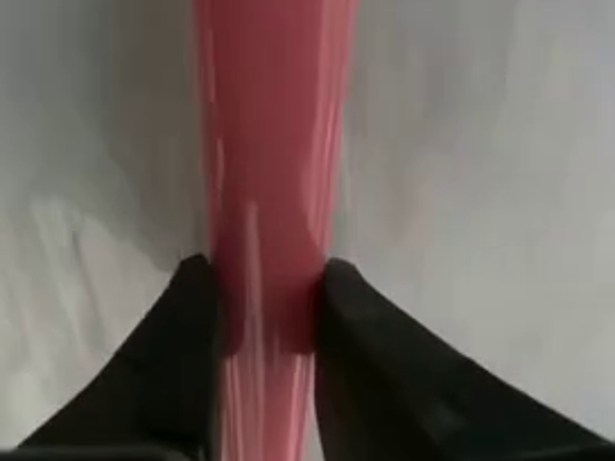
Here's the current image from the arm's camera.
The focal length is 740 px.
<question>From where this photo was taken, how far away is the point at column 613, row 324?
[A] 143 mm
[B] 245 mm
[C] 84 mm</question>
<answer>[A] 143 mm</answer>
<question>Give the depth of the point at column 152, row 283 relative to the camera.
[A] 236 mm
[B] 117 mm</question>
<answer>[B] 117 mm</answer>
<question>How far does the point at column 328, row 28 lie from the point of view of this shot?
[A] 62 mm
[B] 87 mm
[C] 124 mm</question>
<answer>[B] 87 mm</answer>
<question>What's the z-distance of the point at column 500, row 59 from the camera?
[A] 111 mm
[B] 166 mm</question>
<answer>[A] 111 mm</answer>
